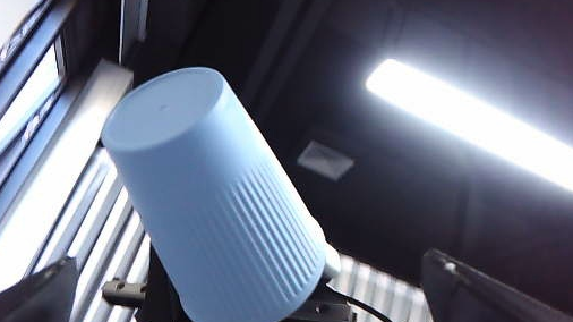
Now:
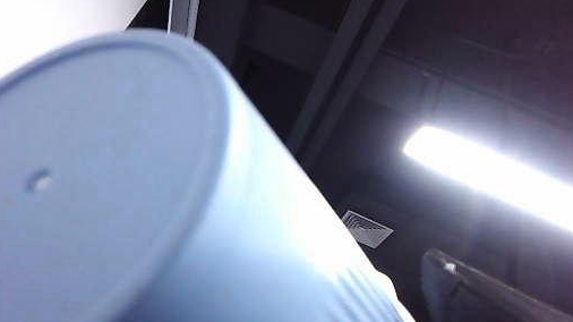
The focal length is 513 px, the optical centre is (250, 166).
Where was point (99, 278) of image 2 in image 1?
moved
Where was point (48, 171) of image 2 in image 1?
moved
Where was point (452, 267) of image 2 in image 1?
on the gripper
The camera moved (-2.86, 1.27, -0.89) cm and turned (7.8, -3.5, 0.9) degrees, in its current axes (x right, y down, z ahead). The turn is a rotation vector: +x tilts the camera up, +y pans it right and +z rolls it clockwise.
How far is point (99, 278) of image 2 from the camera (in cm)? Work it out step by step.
Match in image 1: it moved, so can't triangulate
Depth ≈ 7.2 cm
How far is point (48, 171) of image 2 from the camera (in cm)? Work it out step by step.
Match in image 1: it moved, so can't triangulate
Depth ≈ 8.6 cm
